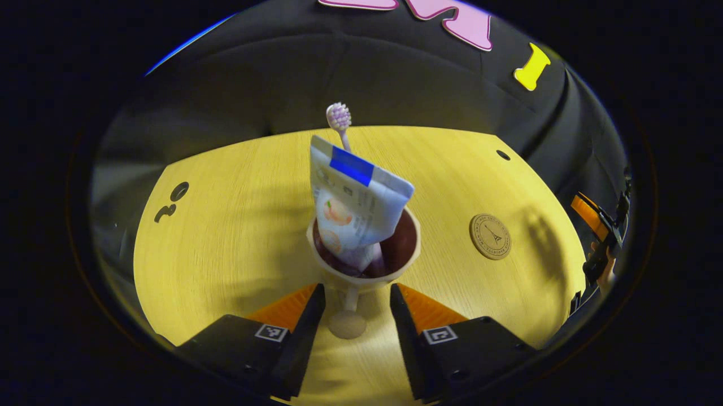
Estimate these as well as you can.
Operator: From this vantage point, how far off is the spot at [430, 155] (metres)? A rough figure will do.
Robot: Roughly 0.34 m.
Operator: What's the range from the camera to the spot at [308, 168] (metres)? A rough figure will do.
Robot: Roughly 0.28 m.
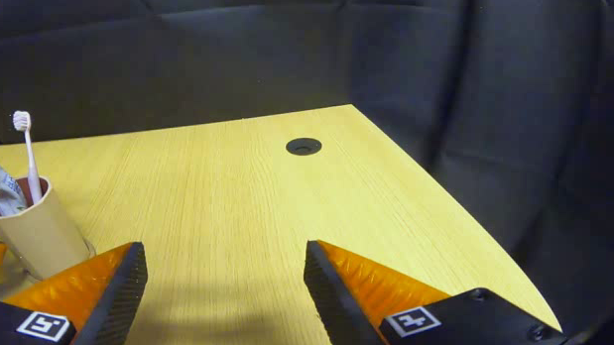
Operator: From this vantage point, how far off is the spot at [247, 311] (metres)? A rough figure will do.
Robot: Roughly 0.23 m.
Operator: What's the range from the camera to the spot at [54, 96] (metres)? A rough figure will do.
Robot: Roughly 0.41 m.
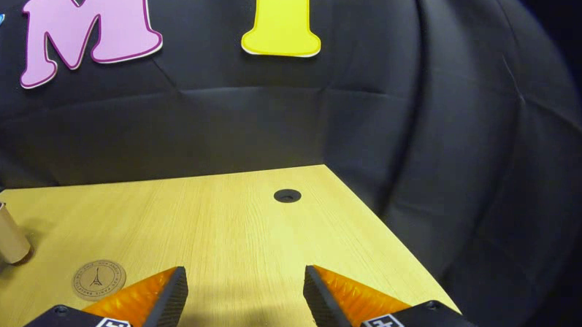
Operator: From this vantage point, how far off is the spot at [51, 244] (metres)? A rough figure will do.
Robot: Roughly 0.21 m.
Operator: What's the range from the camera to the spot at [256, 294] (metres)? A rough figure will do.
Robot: Roughly 0.22 m.
